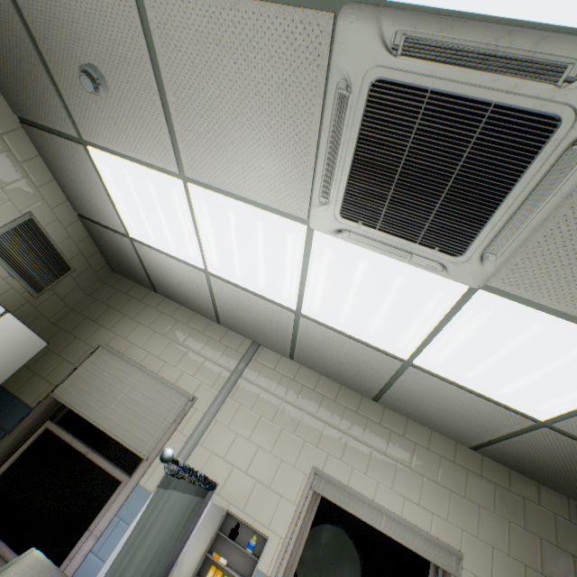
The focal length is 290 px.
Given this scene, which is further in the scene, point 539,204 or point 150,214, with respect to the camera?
point 150,214

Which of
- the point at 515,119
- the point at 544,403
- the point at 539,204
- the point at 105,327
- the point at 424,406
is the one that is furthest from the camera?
the point at 105,327

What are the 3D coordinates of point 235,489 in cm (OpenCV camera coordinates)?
(-47, 180, 258)

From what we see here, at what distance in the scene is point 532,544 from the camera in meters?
2.46

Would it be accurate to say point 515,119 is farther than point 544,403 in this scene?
No

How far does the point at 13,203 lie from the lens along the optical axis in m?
2.71

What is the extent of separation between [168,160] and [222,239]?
0.67 m

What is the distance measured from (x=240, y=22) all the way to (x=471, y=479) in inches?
151

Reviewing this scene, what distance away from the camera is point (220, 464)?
2695 millimetres

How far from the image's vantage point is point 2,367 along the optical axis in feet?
8.59

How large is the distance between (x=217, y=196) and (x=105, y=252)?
2475mm

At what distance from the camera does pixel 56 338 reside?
3391 mm

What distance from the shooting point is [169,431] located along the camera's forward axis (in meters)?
2.82

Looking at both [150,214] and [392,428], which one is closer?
[150,214]

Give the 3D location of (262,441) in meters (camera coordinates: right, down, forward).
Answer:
(-0.25, 1.50, 2.84)

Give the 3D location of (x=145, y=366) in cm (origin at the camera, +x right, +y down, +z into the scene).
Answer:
(-160, 88, 324)

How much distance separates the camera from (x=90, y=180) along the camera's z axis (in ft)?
8.71

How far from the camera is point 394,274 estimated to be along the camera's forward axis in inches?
70.5

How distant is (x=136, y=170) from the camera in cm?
225

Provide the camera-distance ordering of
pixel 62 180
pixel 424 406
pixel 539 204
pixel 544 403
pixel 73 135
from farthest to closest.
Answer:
pixel 62 180 > pixel 424 406 > pixel 73 135 > pixel 544 403 > pixel 539 204

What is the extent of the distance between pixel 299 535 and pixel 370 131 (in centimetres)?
308

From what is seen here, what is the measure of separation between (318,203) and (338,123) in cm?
43

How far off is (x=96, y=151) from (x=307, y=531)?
368 centimetres
